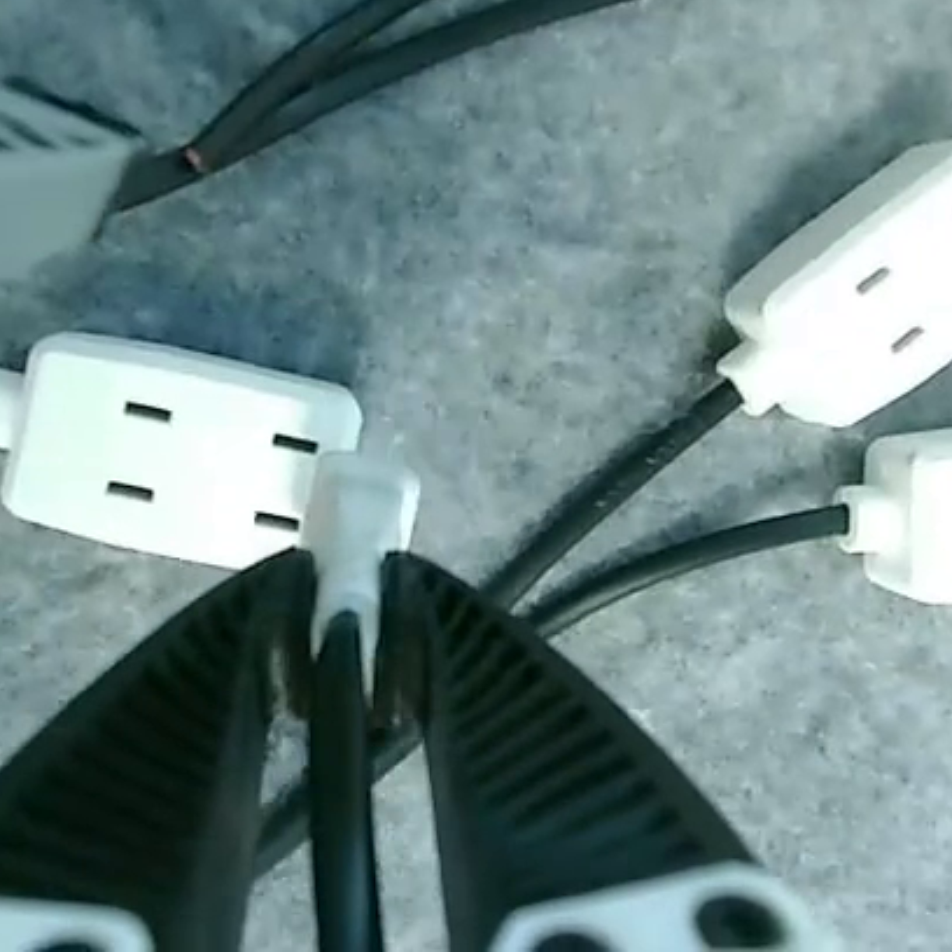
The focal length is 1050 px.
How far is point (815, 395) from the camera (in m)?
0.183
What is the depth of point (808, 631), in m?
0.202
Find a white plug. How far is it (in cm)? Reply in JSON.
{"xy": [360, 514], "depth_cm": 14.0}
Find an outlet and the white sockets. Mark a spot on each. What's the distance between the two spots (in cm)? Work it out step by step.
Outlet: at (159, 444), depth ≈ 16.1 cm
White sockets: at (892, 278), depth ≈ 17.9 cm
Offset across the image ≈ 12.3 cm
Depth offset = 17.9 − 16.1 = 1.8 cm
Total distance = √(offset across the image² + depth offset²) = √(12.3² + 1.8²) = 12.4 cm
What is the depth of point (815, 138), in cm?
19.5
